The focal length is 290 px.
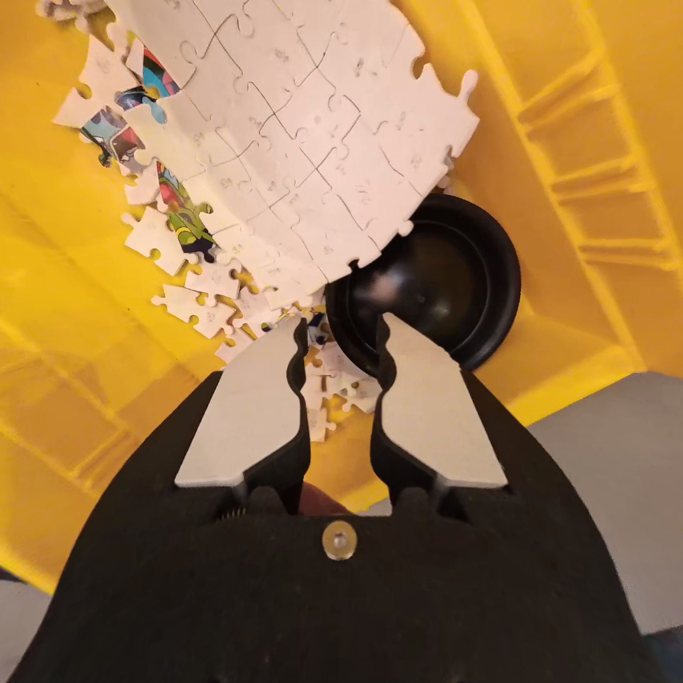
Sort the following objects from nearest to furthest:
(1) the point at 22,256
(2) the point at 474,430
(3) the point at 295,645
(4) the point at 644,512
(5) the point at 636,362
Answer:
(3) the point at 295,645, (2) the point at 474,430, (5) the point at 636,362, (1) the point at 22,256, (4) the point at 644,512

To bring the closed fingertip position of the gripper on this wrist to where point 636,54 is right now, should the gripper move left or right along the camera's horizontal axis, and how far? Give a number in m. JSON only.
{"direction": "right", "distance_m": 0.057}

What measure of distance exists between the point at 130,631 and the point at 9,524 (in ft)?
0.315

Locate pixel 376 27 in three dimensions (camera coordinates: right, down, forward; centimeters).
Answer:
(1.2, -10.8, 9.9)

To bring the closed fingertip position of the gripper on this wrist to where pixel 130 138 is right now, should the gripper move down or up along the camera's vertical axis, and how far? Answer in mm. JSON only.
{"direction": "up", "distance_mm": 80}

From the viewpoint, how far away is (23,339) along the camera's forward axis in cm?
12.0

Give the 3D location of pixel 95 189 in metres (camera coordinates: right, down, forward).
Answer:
(-0.122, -0.075, 0.142)

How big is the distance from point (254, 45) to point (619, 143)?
4.95 inches

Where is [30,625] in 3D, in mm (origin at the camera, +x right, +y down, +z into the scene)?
(-339, 310, 313)

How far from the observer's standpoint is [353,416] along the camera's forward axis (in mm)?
184

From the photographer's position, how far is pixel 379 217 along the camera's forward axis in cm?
11.2

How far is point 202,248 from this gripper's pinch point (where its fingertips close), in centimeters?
7.9

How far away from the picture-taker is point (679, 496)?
0.656ft

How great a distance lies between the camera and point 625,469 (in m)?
0.194

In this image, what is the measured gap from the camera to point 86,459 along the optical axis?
116mm

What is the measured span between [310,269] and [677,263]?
110mm

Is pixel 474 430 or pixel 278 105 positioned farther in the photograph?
pixel 278 105

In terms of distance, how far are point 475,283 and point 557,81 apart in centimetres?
8.1

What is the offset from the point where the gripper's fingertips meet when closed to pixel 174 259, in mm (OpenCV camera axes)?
(-88, -33, 8)

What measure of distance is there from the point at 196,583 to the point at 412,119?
137mm

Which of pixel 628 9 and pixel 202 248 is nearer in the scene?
pixel 628 9

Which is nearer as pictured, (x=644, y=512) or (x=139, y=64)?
(x=139, y=64)

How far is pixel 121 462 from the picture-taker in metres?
0.125

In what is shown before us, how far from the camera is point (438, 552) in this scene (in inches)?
1.87

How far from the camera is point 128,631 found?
0.130 ft

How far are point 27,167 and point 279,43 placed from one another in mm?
136

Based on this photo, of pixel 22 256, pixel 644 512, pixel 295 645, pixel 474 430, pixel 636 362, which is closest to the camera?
pixel 295 645
